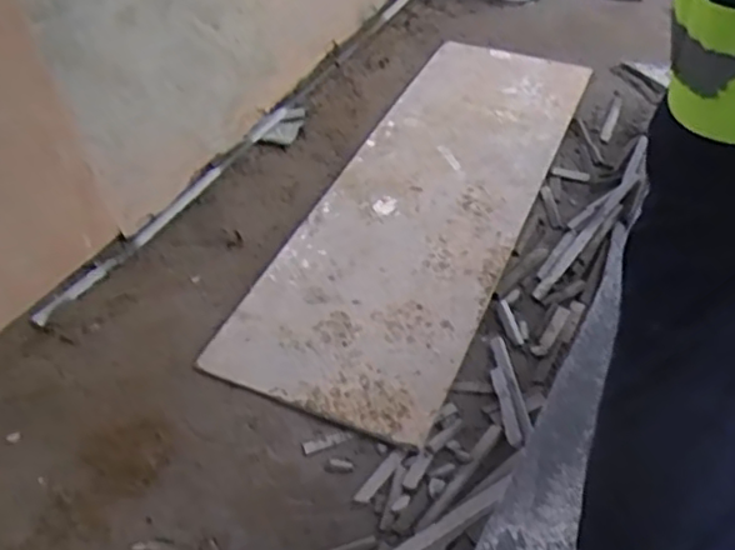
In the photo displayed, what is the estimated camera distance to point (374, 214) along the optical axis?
1.22m

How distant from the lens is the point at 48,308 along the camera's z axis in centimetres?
106.6

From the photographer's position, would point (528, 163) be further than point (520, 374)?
Yes

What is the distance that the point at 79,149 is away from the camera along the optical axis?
1.11 metres

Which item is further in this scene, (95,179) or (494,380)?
(95,179)

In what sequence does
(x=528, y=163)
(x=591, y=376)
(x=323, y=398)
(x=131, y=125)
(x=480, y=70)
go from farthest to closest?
(x=480, y=70)
(x=528, y=163)
(x=131, y=125)
(x=323, y=398)
(x=591, y=376)

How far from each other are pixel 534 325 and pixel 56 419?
2.212 ft

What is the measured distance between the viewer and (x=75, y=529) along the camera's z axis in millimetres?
835

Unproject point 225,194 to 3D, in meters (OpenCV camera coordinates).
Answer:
(-0.252, -0.143, 1.277)

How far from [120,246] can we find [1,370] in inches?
10.67

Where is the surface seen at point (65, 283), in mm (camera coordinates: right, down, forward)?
(-462, 12, 1101)

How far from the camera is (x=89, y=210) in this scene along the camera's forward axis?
3.736 ft

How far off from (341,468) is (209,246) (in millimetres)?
469

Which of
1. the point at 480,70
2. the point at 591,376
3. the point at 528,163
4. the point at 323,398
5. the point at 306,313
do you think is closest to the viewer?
the point at 591,376

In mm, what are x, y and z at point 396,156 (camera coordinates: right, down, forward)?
(54, -218, 1329)

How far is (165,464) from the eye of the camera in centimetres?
91.1

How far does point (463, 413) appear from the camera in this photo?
94.9cm

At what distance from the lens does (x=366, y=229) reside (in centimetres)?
118.9

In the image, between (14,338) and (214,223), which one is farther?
(214,223)

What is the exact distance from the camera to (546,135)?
1.41 m

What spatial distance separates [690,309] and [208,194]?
1.08 meters

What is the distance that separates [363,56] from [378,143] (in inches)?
12.75

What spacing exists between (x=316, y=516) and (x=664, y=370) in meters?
0.62
